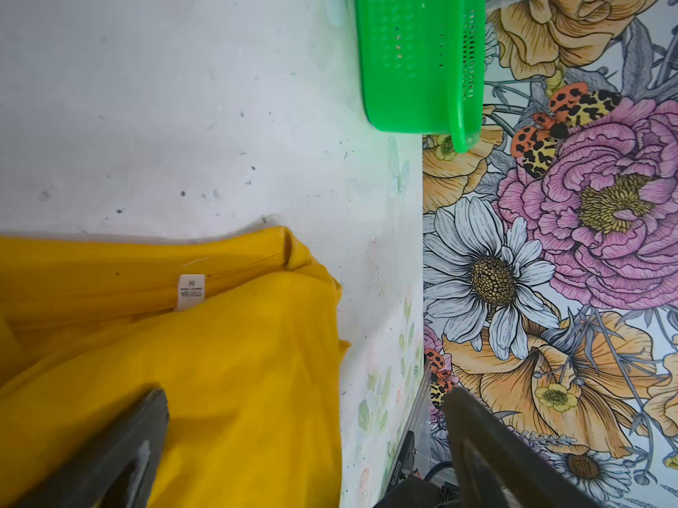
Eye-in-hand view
fingertip-to-yellow cloth located at x=47, y=329 lateral offset: 8 centimetres left
the white label located at x=191, y=282 in-plane fingertip correction: 5 centimetres left; 1 centimetre up
the white label located at x=191, y=282 distance from viewpoint: 14 centimetres
Fingers up or down in cam image for the yellow cloth located at x=47, y=329: Up
